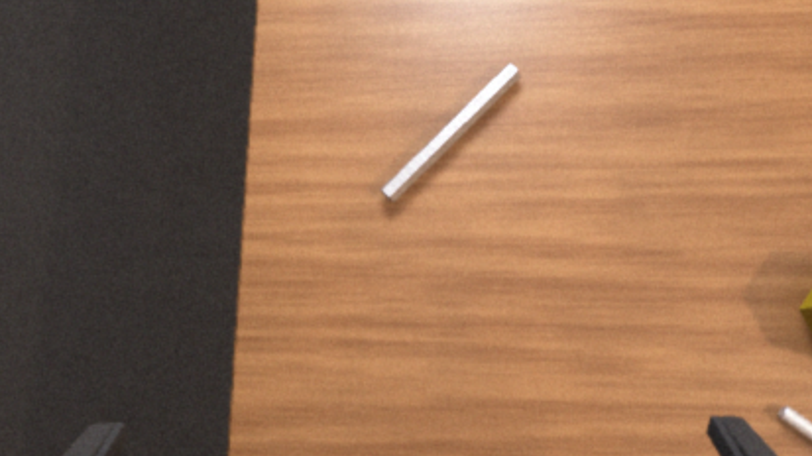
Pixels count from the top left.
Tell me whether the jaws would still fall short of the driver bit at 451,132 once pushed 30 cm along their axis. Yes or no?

no

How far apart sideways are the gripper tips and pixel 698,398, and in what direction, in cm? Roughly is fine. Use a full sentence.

The arm's lateral step to align the jaws with pixel 698,398 is 11 cm to the right.

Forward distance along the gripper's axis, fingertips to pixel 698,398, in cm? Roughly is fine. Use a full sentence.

The approach depth from the fingertips to pixel 698,398 is about 10 cm.

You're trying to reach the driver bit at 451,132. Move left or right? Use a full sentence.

To bring the tool in line with the driver bit at 451,132, nudge it right.

